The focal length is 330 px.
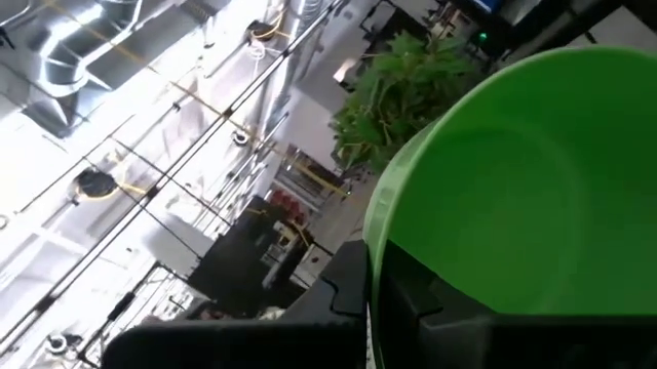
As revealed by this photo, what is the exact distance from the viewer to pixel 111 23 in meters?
2.252

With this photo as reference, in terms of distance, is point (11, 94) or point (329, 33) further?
point (329, 33)

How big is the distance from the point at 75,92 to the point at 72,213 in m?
1.272

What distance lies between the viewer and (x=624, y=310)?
0.118m

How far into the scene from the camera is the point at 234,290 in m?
2.822

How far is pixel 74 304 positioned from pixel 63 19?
230.7 centimetres

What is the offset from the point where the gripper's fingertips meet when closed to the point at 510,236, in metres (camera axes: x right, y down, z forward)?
(0.064, 0.001, 0.026)

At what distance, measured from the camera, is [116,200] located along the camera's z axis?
10.832ft

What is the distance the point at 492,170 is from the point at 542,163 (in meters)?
0.020

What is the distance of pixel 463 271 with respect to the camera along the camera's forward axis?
0.449 ft

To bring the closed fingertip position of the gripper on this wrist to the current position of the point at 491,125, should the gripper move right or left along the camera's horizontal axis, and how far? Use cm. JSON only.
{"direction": "right", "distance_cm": 5.0}

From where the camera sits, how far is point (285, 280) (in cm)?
292.3

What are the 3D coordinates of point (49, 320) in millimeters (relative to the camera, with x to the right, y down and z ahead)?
(-2397, 1131, 2800)

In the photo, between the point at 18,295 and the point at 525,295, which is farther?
the point at 18,295

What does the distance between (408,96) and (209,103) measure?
3.753 m

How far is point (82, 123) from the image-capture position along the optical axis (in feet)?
8.996

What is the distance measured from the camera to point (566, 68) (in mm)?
98

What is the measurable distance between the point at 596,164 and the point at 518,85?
0.050 metres

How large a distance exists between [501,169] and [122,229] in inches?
147.84

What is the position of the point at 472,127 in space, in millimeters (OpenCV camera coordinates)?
(53, -23, 124)

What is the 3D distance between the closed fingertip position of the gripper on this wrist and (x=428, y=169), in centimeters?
4.3

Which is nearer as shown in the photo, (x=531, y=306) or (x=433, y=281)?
(x=433, y=281)

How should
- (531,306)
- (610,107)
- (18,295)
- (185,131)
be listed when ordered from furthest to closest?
(185,131) → (18,295) → (531,306) → (610,107)

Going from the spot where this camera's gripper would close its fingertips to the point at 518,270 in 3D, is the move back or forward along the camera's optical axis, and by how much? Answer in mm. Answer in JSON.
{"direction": "forward", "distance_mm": 26}

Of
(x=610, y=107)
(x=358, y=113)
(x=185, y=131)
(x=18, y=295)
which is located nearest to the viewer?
(x=610, y=107)

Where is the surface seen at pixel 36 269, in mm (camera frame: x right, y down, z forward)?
(-2603, 719, 2902)

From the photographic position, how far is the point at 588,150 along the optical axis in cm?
12.2
